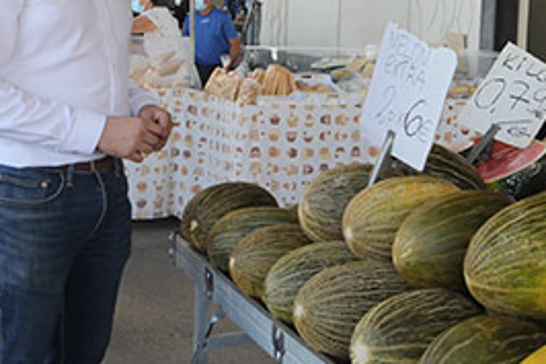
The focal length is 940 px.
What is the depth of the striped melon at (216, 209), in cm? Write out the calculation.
Edges: (181, 235), (258, 185)
True size: about 21.4 cm
Size in pixels = sqrt((258 - 181)^2 + (235 - 185)^2) = 92 px
Distance from the camera = focal length * true size / size in pixels = 940 * 21.4 / 92 = 218.7 cm
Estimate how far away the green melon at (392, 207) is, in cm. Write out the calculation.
Edges: (355, 256), (438, 177)
True size: about 20.2 cm
Size in pixels = sqrt((438 - 355)^2 + (256 - 177)^2) = 115 px
Distance from the camera = focal length * true size / size in pixels = 940 * 20.2 / 115 = 165.1 cm
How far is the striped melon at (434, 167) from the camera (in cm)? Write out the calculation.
Edges: (388, 168), (485, 185)
True size: about 19.8 cm
Size in pixels = sqrt((485 - 388)^2 + (185 - 168)^2) = 98 px
Distance from the camera = focal length * true size / size in pixels = 940 * 19.8 / 98 = 189.9 cm
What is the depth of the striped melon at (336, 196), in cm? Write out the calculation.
Edges: (354, 163), (316, 241)
True size: about 17.3 cm
Size in pixels = sqrt((354 - 316)^2 + (241 - 163)^2) = 87 px
Distance from the camera = focal length * true size / size in pixels = 940 * 17.3 / 87 = 186.9 cm
